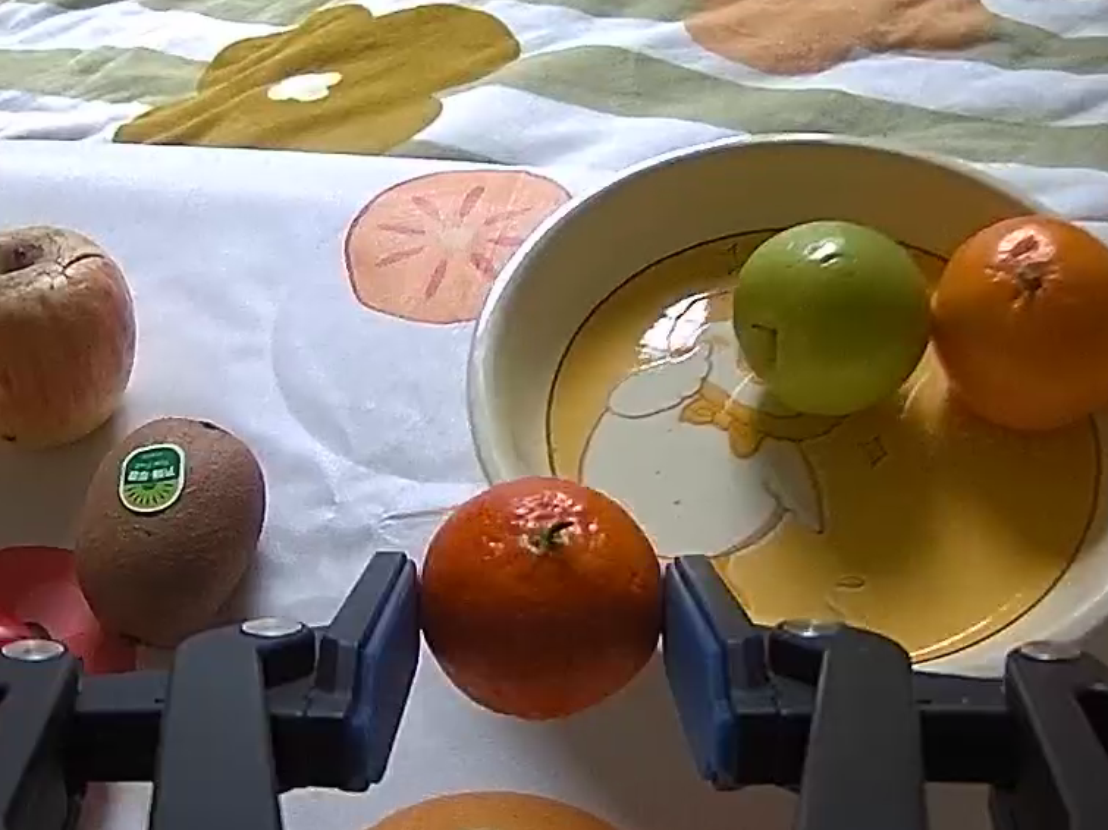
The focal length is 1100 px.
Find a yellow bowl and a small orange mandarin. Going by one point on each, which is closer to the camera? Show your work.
Yellow bowl: pixel (518, 316), depth ≈ 31.4 cm
Small orange mandarin: pixel (540, 597), depth ≈ 13.0 cm
Comparison: 13.0 < 31.4
Answer: small orange mandarin
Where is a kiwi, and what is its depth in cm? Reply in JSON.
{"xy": [169, 506], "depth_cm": 26.7}
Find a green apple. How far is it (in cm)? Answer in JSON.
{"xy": [829, 316], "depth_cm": 28.0}
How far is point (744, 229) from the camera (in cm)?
36.1
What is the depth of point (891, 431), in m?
0.302
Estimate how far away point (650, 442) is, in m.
0.307
